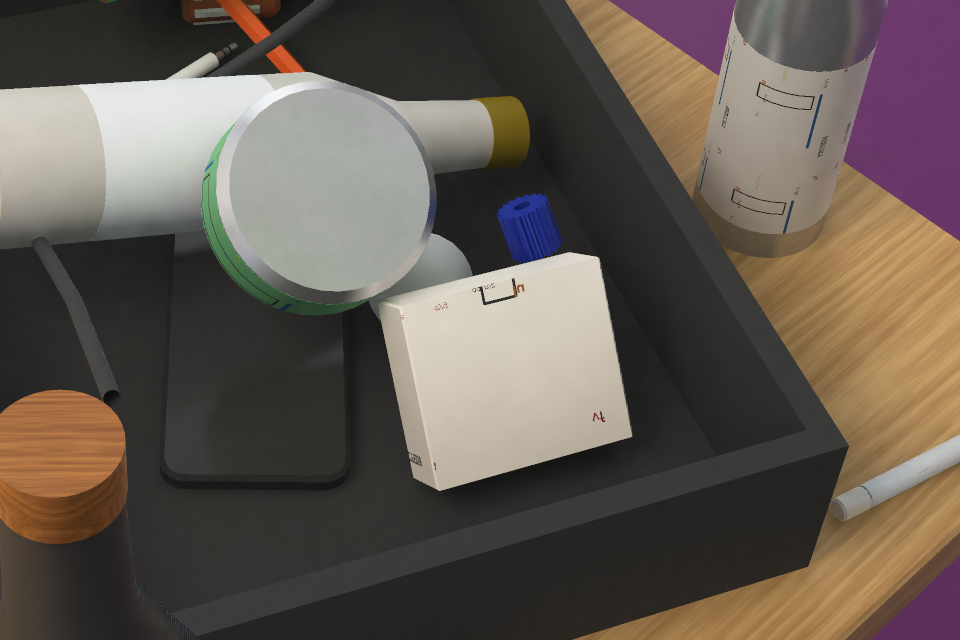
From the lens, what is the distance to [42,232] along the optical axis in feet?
2.769

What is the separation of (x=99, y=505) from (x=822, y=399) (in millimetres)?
479

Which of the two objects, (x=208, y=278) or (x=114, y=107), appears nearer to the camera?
(x=114, y=107)

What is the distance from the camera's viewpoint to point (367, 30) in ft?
3.406

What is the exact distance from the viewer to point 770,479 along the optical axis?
2.633 ft

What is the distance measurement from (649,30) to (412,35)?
0.113 metres

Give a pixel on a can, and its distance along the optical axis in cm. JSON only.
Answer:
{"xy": [318, 198], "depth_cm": 83.6}

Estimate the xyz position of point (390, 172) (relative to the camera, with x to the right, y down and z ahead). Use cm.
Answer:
(-3.4, -5.5, 84.7)

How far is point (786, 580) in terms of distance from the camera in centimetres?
85.8

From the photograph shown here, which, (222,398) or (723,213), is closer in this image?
(222,398)

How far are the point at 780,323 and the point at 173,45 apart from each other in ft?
0.990

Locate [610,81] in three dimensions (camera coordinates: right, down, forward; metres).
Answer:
(0.053, -0.097, 0.923)

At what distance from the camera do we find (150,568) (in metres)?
0.833

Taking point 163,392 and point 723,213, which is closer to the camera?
point 163,392

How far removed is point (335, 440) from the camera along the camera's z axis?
869 mm

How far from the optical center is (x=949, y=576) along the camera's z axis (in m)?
2.018

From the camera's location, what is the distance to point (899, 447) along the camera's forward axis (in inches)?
35.65

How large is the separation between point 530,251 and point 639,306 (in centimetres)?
7.1
